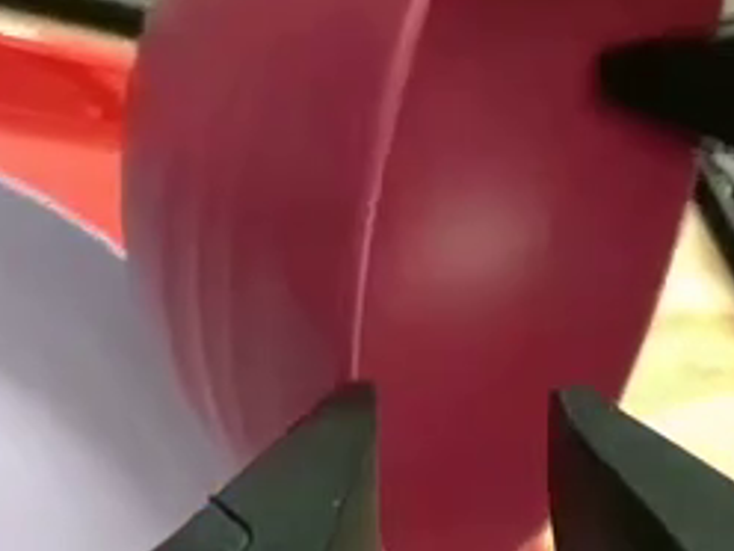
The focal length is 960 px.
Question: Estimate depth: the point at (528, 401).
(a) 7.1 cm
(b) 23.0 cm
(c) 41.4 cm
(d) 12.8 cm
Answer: (b) 23.0 cm

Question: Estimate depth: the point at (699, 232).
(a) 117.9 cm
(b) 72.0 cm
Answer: (b) 72.0 cm

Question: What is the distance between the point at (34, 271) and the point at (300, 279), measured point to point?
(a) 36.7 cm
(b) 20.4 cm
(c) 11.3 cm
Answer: (b) 20.4 cm

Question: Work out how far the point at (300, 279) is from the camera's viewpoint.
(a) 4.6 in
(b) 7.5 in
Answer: (a) 4.6 in

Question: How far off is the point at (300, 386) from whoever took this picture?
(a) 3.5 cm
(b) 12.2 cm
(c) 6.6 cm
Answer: (b) 12.2 cm

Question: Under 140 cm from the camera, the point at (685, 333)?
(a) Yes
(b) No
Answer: (a) Yes

